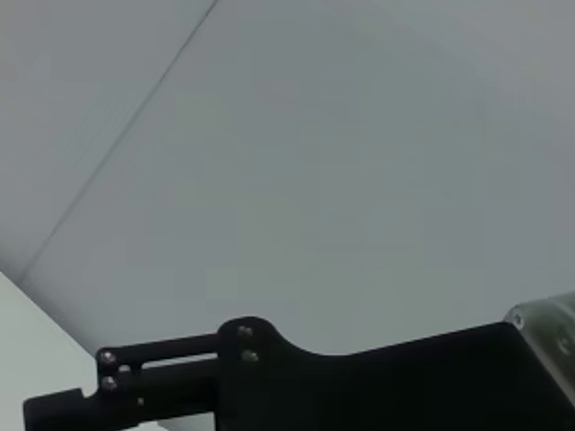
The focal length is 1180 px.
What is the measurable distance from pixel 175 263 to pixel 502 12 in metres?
0.32

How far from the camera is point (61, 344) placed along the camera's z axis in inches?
36.09

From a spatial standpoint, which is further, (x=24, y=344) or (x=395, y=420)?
(x=24, y=344)

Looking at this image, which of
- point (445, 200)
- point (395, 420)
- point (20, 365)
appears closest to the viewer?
point (395, 420)

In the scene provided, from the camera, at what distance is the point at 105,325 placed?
3.207ft

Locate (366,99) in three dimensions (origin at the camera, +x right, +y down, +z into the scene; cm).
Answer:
(6.0, -9.0, 94.5)

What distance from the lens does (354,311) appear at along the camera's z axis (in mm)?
910

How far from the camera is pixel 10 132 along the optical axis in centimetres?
104.6

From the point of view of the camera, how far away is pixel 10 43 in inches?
41.90

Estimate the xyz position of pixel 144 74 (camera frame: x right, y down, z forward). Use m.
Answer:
(-0.122, -0.120, 1.015)

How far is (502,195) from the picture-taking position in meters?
0.89

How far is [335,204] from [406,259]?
0.07m

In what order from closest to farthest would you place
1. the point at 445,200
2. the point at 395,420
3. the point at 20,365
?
the point at 395,420, the point at 20,365, the point at 445,200

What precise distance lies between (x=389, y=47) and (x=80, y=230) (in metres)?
0.30

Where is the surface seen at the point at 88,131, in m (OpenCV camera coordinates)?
(-0.172, -0.074, 1.021)

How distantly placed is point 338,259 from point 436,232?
7.6cm

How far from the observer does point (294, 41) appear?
97.7cm

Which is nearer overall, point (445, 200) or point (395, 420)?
point (395, 420)

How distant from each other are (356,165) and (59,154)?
0.877 feet

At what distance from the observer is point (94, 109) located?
1.02 metres

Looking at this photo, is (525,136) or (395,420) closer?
(395,420)

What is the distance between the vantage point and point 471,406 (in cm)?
34.6

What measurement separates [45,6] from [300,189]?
0.992 feet
